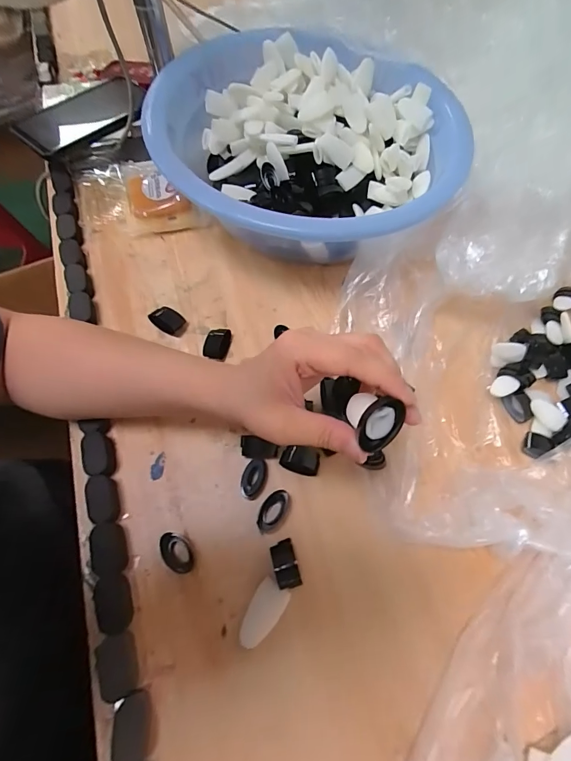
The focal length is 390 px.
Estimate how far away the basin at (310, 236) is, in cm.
45.8
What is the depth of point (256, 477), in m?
0.331
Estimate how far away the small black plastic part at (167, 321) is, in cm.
39.9
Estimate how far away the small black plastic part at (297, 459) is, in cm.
34.2
